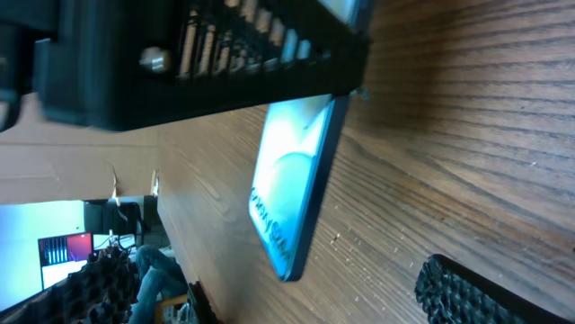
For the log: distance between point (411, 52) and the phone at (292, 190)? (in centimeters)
12.0 centimeters
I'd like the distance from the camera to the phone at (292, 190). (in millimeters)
123 millimeters
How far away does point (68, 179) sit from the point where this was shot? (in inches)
29.7 inches
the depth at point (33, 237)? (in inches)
119.2 inches
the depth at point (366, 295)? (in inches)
8.3 inches
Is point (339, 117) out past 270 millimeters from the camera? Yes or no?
no
